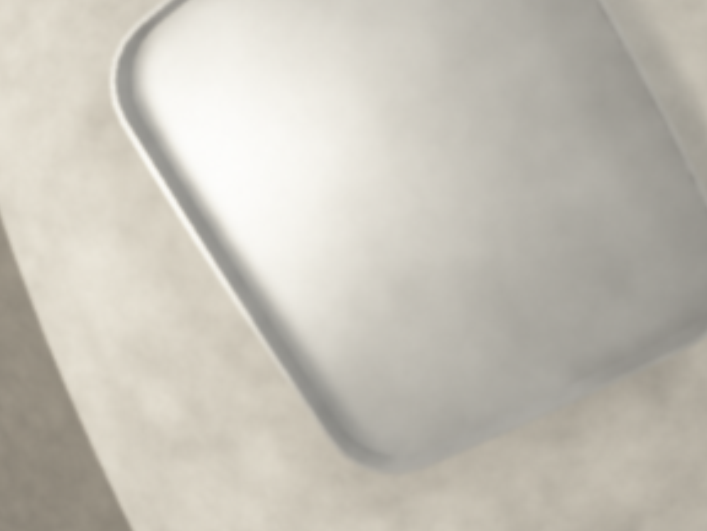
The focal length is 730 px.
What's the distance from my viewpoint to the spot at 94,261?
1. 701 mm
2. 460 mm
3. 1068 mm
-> 2.
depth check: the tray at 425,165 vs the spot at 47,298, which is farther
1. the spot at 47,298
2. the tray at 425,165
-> 1.
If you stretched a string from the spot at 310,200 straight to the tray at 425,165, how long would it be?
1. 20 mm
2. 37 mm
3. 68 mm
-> 3.
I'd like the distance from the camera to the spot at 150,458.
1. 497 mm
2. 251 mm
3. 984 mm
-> 1.
